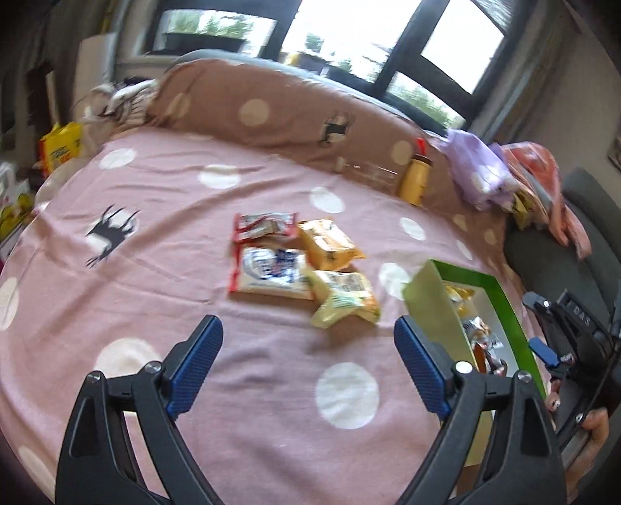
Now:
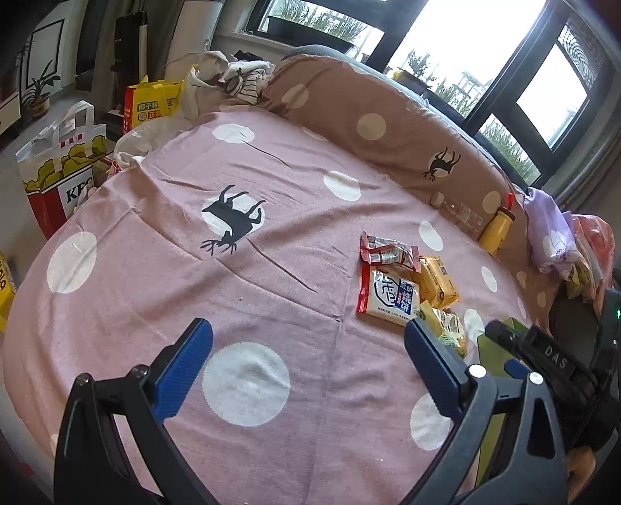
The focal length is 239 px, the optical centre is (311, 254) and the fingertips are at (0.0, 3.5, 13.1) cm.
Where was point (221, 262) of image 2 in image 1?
[99, 273]
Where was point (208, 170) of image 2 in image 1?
[93, 198]
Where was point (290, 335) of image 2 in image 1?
[160, 326]
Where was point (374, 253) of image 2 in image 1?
[246, 230]
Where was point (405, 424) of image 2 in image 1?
[309, 403]
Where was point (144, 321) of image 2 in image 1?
[52, 336]
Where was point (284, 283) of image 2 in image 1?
[151, 280]
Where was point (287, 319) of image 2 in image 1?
[157, 312]
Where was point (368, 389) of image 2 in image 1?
[249, 369]
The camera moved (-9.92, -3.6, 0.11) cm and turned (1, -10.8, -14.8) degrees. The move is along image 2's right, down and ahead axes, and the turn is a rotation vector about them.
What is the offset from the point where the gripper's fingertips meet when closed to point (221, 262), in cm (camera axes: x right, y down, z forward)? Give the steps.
In image 1: (99, 273)
Lens distortion: too large to triangulate
Depth by eye ≈ 21.1 cm
Right of the camera ≈ -8.4 cm
Down from the camera ≈ 0.7 cm
From the fingertips = (right, down, depth) − fingertips = (-8.4, 0.7, 21.1) − (0.0, 3.5, 13.1) = (-8.4, -2.8, 8.0) cm
Would closing now pinch that exact spot? no
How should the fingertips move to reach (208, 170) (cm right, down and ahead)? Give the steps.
In image 1: (93, 198)
Lens distortion: too large to triangulate
Depth by eye ≈ 27.8 cm
Right of the camera ≈ -13.4 cm
Down from the camera ≈ -10.9 cm
From the fingertips = (right, down, depth) − fingertips = (-13.4, -10.9, 27.8) − (0.0, 3.5, 13.1) = (-13.4, -14.4, 14.7) cm
Would closing now pinch that exact spot? no
